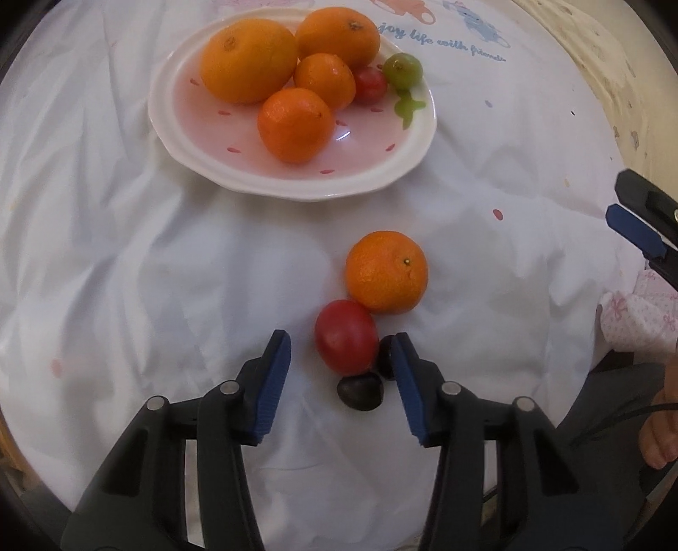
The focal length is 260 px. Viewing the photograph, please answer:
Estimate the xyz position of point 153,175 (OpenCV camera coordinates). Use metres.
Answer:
(-0.103, -0.053, 0.110)

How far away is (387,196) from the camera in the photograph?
154mm

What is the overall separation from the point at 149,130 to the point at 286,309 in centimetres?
14.0

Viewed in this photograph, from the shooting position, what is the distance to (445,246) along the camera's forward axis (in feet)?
0.52

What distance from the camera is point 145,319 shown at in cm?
10.0

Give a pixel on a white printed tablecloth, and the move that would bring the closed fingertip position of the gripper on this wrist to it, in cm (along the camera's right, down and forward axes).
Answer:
(127, 263), offset (-10.9, -3.9, -2.9)

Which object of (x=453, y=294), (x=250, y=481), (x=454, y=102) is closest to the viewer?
(x=250, y=481)

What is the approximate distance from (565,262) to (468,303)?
14.0 centimetres

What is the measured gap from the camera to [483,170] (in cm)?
18.1

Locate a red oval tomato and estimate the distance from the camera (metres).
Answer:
(345, 337), 0.116 metres

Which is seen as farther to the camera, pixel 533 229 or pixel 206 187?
pixel 533 229

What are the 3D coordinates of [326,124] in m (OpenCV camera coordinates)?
(-0.007, -0.078, 0.123)

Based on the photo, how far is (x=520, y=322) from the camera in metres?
0.16

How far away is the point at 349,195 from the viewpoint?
4.97 inches

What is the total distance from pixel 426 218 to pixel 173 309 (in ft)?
0.50

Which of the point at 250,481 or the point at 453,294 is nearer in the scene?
the point at 250,481

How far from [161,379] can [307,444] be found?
83 mm

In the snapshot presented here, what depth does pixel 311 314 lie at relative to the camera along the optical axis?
132 millimetres

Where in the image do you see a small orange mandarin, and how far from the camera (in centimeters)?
(386,271), 12.2 centimeters

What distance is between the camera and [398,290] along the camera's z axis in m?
0.12
